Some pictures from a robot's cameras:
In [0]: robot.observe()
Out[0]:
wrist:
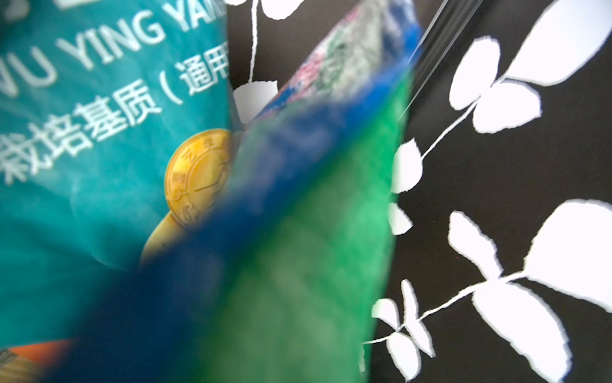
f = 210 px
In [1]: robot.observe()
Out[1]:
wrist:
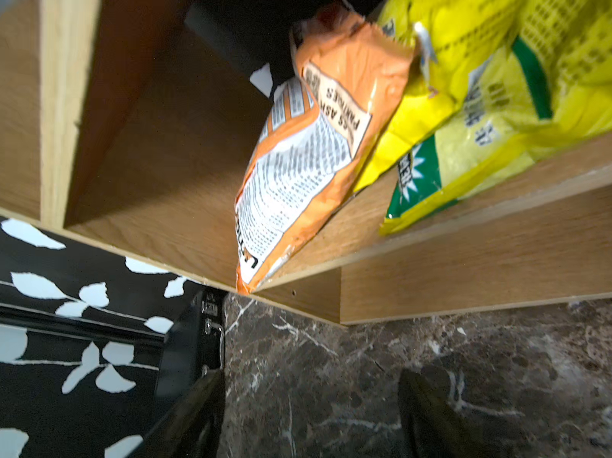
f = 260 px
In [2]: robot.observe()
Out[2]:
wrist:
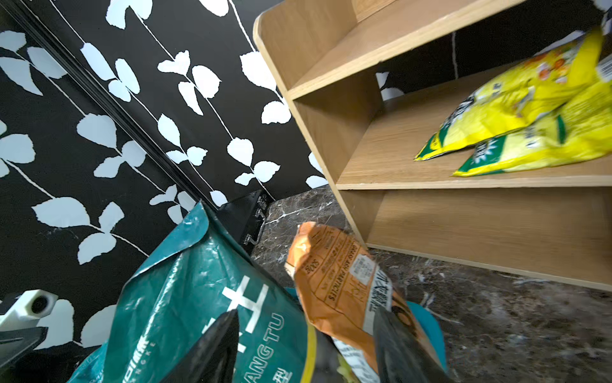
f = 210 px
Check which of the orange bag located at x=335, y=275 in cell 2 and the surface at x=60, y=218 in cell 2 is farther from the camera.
The surface at x=60, y=218 in cell 2.

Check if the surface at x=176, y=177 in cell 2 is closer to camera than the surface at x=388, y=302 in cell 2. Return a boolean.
False

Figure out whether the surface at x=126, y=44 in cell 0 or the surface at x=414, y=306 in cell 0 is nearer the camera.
The surface at x=126, y=44 in cell 0.

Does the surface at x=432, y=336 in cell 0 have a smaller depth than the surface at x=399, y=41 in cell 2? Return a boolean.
False

